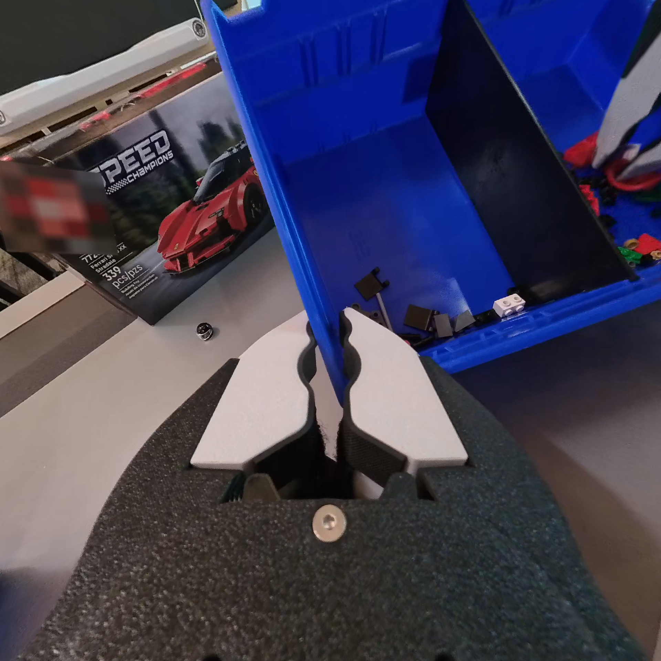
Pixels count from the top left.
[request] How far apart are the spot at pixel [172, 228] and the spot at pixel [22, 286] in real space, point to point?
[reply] roughly 2.481 meters
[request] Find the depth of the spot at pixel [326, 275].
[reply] roughly 0.217 meters
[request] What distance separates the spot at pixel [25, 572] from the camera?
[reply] roughly 0.171 meters
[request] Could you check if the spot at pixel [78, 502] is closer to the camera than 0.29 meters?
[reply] yes
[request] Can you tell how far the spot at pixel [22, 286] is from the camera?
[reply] roughly 1.836 meters
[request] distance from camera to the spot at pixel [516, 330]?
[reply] roughly 0.124 meters
